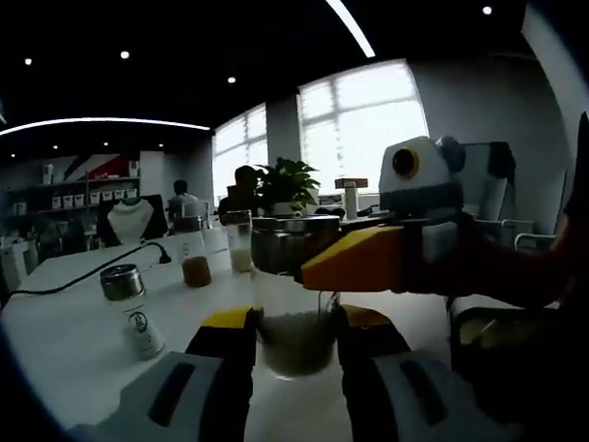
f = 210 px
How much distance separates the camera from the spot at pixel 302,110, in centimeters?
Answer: 271.3cm.
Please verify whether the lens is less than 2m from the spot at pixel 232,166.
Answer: No.
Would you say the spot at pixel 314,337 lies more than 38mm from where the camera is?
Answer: Yes.
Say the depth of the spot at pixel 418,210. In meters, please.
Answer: 0.142m.
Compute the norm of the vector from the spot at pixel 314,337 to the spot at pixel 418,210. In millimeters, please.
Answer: 124mm.
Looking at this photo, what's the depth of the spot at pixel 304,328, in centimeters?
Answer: 8.8cm.
